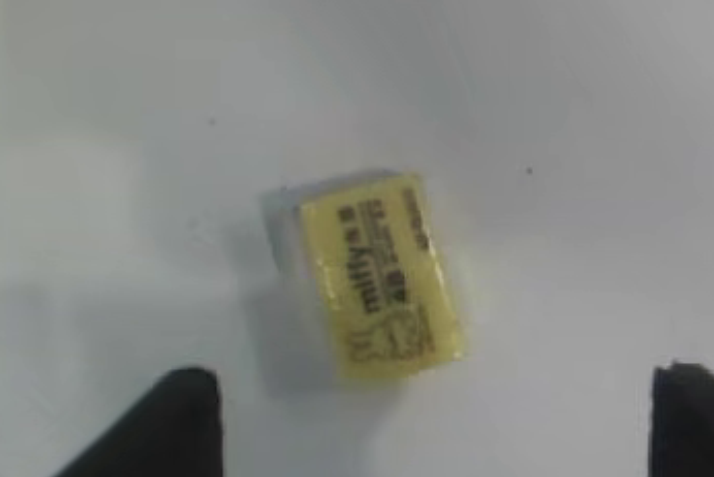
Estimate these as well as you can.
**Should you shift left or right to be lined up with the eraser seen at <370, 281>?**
Left

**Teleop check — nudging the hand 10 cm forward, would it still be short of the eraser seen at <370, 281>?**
No

